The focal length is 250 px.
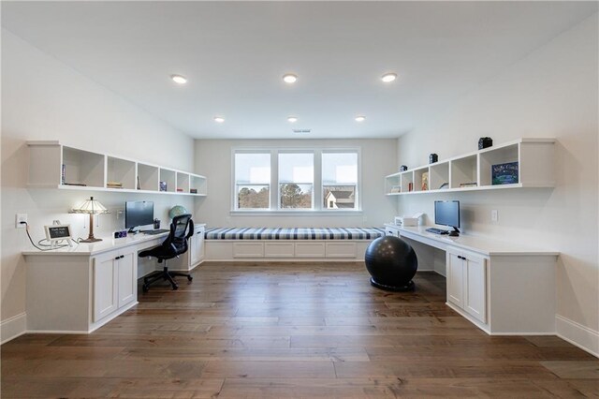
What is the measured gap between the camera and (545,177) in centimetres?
230

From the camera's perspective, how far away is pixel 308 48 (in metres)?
2.39

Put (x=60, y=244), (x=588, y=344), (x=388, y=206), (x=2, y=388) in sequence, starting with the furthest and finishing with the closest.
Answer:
(x=388, y=206) > (x=60, y=244) > (x=588, y=344) > (x=2, y=388)

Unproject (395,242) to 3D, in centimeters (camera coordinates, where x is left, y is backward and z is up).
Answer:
(-134, -350, -59)

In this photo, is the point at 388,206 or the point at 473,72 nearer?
the point at 473,72

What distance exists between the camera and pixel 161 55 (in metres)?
2.53

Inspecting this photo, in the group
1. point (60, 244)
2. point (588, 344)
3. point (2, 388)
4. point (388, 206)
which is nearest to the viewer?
point (2, 388)

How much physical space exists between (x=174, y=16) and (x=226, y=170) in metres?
4.11

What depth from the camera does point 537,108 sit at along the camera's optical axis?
248 cm

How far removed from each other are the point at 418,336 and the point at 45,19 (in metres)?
4.18

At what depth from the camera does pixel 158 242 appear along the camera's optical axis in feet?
12.3

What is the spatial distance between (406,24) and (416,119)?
272cm

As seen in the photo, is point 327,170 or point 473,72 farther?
point 327,170

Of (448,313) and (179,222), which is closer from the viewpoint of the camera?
(448,313)

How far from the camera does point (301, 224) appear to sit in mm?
5957

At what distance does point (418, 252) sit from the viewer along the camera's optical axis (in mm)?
4527

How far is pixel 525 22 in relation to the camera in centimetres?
207

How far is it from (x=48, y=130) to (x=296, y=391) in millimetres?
3334

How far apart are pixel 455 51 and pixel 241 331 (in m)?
3.42

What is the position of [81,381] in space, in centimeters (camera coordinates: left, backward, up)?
(153, -176, -128)

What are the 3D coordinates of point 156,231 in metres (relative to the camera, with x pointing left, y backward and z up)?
(2.20, -3.87, -0.50)

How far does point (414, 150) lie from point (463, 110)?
157cm

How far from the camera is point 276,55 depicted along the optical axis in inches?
99.2
